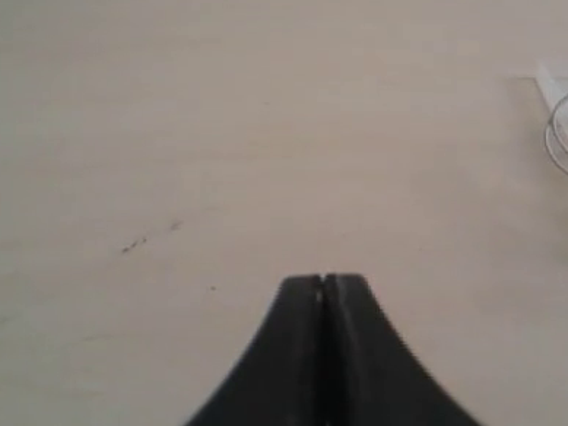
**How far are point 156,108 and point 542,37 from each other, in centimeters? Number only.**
30.6

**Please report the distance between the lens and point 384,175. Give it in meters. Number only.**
0.423

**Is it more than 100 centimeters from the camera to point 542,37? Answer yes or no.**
no

